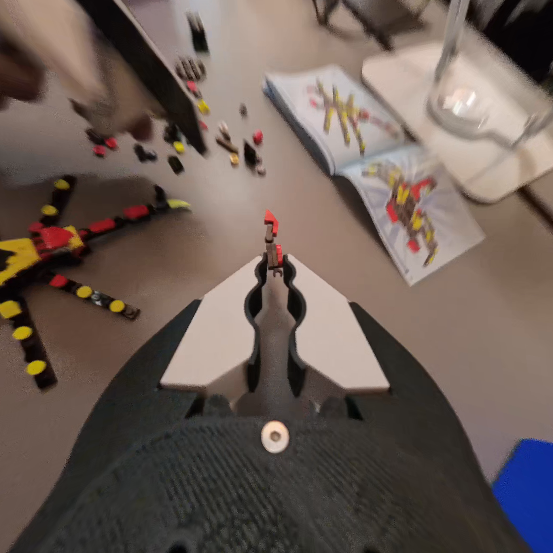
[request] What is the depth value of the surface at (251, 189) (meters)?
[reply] approximately 0.21 meters
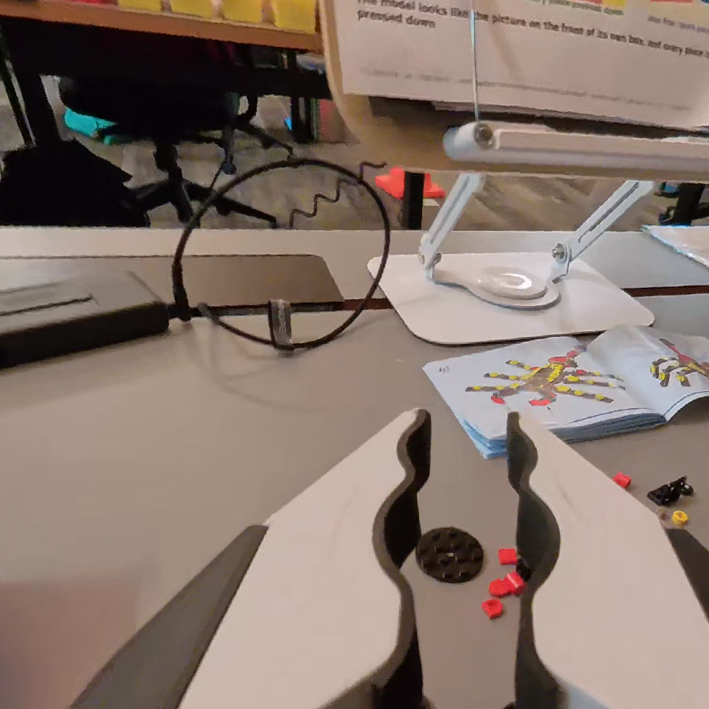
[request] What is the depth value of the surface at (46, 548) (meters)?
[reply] approximately 0.26 meters
